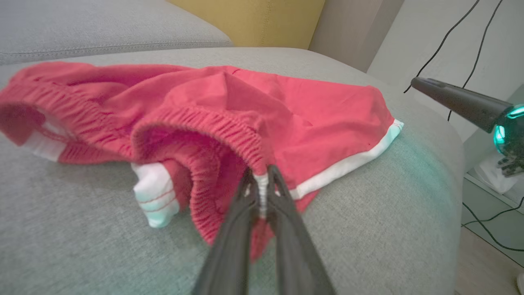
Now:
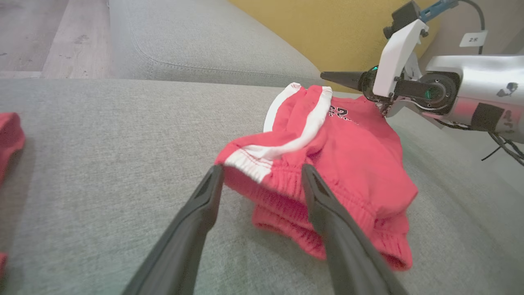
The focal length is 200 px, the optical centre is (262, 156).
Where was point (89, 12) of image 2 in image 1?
out of view
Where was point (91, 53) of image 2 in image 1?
out of view
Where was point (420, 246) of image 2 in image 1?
hidden
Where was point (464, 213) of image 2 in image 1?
hidden
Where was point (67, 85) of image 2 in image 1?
out of view
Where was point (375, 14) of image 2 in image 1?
out of view
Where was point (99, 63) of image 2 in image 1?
out of view
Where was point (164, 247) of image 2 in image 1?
on the gripper
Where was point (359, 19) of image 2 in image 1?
out of view
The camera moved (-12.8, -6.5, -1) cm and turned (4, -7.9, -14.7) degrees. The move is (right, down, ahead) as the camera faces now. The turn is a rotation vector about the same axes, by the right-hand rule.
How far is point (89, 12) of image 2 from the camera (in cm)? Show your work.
Match in image 1: out of view, so can't triangulate
Depth: about 123.0 cm
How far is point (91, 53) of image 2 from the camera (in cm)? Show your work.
Match in image 1: out of view, so can't triangulate
Depth: about 91.3 cm
